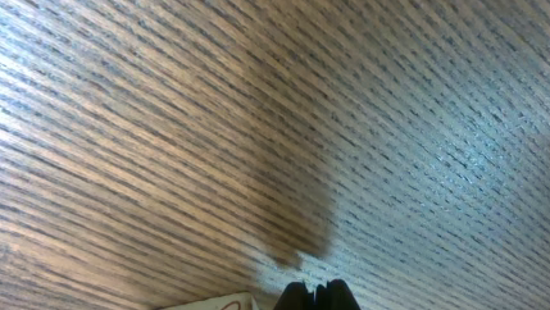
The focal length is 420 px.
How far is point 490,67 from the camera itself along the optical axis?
75 millimetres

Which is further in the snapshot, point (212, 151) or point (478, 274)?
point (478, 274)

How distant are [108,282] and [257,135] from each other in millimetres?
51

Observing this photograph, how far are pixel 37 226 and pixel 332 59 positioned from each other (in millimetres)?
67

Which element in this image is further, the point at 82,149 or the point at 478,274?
the point at 478,274

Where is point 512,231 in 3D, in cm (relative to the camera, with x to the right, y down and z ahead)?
(6.2, 2.0, 10.2)

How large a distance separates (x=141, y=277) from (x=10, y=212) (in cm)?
3.0

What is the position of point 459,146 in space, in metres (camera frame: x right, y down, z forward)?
(0.039, -0.002, 0.085)

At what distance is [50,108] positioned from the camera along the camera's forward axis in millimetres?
74

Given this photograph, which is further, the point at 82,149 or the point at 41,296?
the point at 41,296

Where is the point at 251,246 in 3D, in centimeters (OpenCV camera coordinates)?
(-0.5, 2.1, 9.7)

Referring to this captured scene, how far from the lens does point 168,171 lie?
83mm

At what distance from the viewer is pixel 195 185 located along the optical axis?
0.281 feet

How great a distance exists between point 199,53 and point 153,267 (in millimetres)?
52

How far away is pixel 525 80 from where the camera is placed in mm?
77

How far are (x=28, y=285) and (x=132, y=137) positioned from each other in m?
0.047

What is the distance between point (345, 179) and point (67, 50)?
5.6 centimetres

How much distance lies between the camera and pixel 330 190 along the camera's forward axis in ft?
0.293

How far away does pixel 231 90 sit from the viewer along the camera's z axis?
75 mm

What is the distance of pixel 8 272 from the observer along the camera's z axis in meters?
0.095

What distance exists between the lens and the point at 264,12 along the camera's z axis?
6.8 cm
